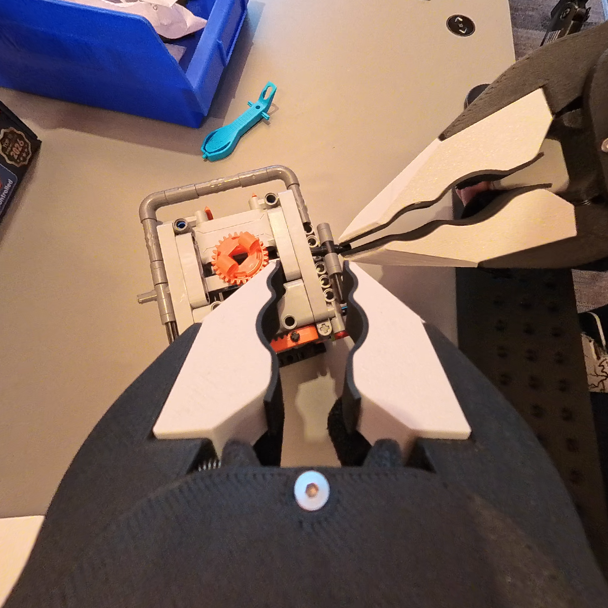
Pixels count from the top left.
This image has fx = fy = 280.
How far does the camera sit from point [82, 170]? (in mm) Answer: ~272 millimeters
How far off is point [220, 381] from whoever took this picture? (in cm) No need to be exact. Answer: ~8 centimeters
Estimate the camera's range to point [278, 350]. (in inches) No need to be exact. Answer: ~6 inches
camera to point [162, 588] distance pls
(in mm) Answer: ~42 millimeters
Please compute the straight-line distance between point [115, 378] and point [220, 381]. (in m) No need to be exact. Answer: ~0.21 meters
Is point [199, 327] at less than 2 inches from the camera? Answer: No
